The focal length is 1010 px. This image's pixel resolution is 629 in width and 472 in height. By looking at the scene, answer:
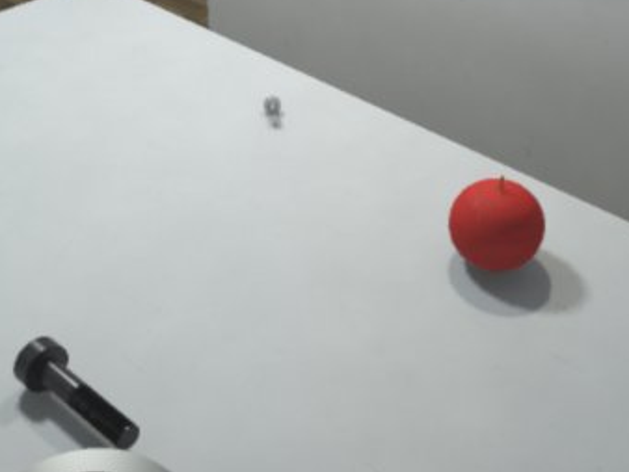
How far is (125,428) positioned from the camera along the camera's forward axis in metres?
0.55

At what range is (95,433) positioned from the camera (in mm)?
579

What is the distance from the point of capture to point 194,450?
571 mm

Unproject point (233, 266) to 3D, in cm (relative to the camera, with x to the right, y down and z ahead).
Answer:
(-5.6, 2.1, 69.7)

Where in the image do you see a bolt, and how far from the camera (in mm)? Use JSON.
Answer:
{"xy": [54, 378], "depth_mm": 582}

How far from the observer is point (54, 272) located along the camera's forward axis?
2.263 ft

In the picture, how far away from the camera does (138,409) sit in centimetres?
59.4

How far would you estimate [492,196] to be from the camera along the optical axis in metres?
0.67

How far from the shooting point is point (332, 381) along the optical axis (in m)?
0.61

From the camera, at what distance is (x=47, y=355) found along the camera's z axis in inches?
23.30
